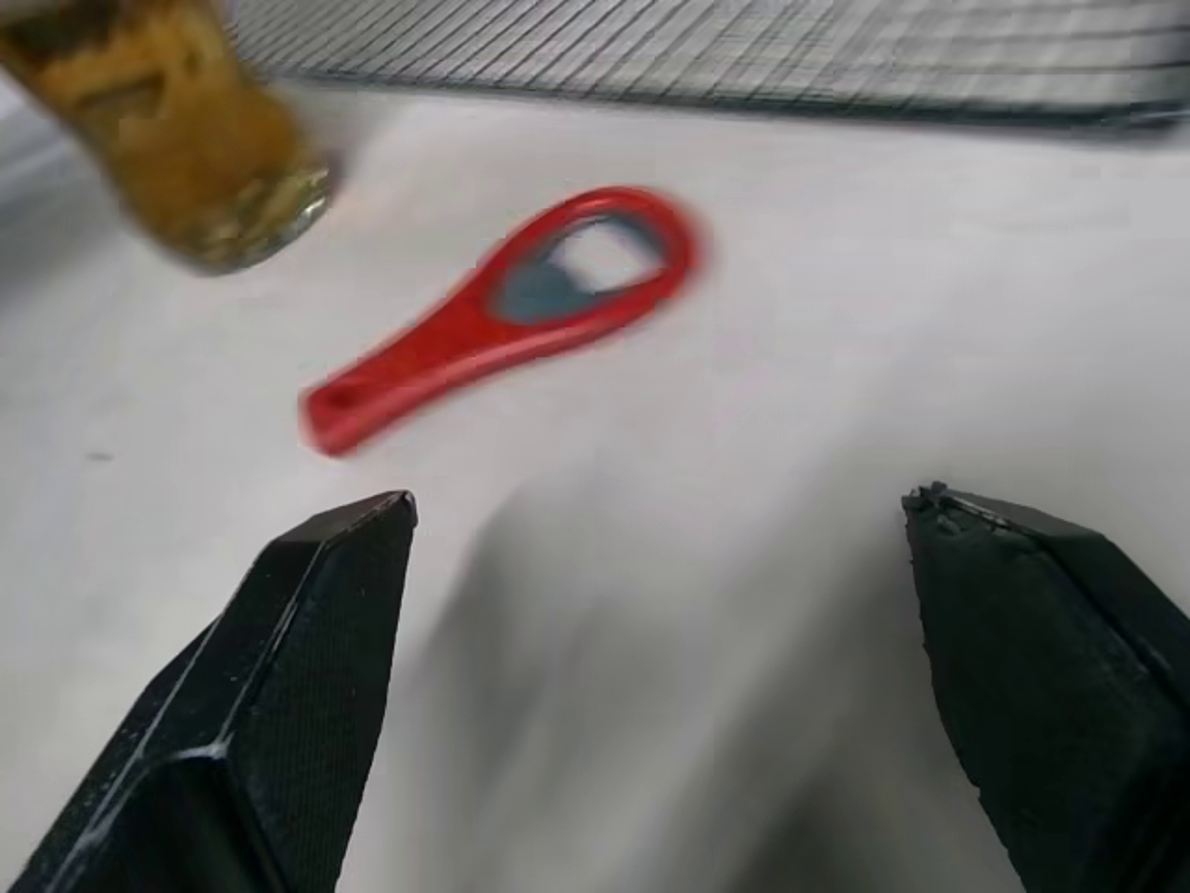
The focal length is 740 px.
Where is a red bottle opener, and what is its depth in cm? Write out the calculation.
Location: (517, 311)
Endpoints: (305, 409), (685, 218)
Apparent size = √((685 - 305)² + (409 - 218)²) = 425 px
Actual size ≈ 9.2 cm
Depth = focal length × actual size / apparent size = 740 × 9.2 / 425 = 16.0 cm
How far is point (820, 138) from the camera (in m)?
0.165
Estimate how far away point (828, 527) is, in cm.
11.0
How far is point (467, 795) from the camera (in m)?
0.100
